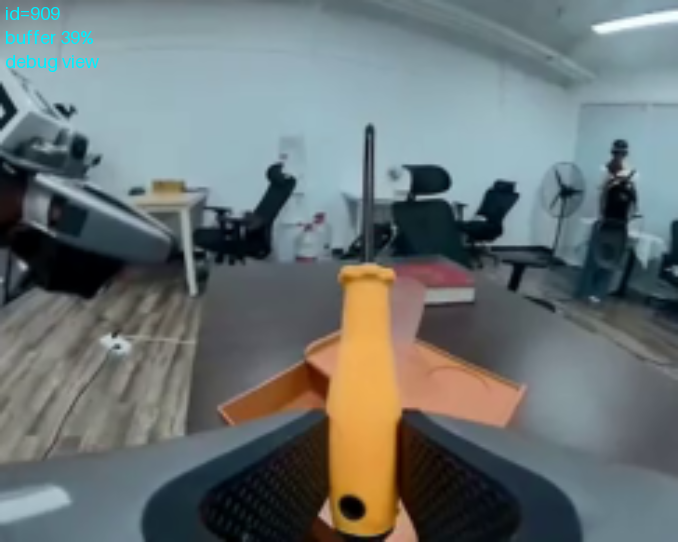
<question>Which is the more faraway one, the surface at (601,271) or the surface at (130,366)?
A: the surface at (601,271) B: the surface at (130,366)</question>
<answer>A: the surface at (601,271)</answer>
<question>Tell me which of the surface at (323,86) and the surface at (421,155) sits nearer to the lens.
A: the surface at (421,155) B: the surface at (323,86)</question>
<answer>B: the surface at (323,86)</answer>
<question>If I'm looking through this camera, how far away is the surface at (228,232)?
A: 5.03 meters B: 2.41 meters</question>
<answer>B: 2.41 meters</answer>
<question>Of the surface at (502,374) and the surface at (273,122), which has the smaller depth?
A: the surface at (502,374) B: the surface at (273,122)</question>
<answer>A: the surface at (502,374)</answer>
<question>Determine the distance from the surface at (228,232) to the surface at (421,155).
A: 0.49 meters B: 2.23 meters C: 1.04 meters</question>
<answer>B: 2.23 meters</answer>
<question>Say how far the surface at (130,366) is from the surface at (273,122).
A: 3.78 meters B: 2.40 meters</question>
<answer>B: 2.40 meters</answer>
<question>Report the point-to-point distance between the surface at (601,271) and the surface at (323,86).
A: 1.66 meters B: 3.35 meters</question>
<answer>B: 3.35 meters</answer>
